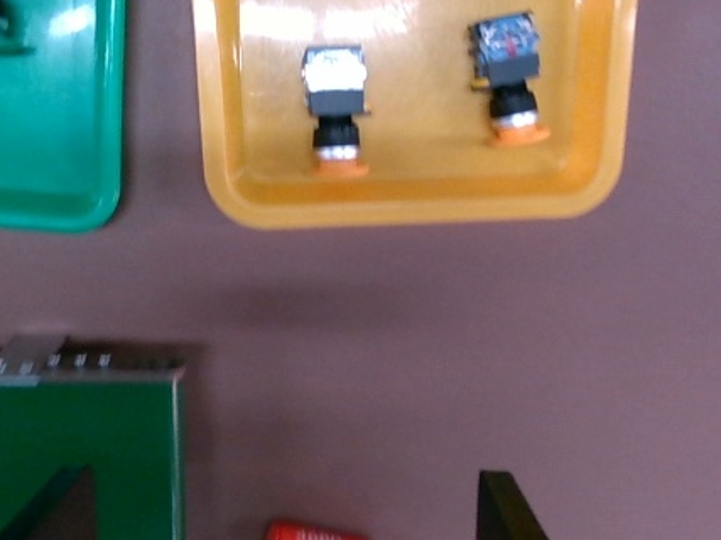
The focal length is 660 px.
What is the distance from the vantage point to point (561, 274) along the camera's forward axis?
1.541ft

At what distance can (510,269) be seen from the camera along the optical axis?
0.464 metres

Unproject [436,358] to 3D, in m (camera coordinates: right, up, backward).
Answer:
(0.054, -0.063, -0.475)

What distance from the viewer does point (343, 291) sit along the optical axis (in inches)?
17.78

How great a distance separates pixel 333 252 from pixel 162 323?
0.412 feet

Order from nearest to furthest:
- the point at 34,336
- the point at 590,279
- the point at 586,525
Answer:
the point at 34,336 → the point at 590,279 → the point at 586,525

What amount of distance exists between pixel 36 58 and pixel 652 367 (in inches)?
18.78

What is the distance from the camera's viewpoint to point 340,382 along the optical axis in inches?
18.51

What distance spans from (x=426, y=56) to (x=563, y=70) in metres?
0.091

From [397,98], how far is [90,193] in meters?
0.204

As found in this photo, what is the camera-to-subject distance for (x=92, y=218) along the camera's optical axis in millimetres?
394

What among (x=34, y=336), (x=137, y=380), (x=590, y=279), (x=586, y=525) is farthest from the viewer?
(x=586, y=525)

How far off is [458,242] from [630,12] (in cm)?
17.8

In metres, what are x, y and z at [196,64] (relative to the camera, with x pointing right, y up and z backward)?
(-0.096, 0.120, -0.375)

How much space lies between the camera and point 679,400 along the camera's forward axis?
1.680 ft

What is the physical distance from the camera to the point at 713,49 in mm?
439

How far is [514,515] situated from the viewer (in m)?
0.129

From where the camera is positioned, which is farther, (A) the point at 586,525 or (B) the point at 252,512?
(A) the point at 586,525

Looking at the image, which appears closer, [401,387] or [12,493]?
[12,493]

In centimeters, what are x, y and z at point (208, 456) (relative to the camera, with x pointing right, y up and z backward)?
(-11.0, -13.5, -47.3)

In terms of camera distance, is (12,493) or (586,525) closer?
(12,493)

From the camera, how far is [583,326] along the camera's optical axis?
483 mm

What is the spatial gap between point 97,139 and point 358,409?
257mm
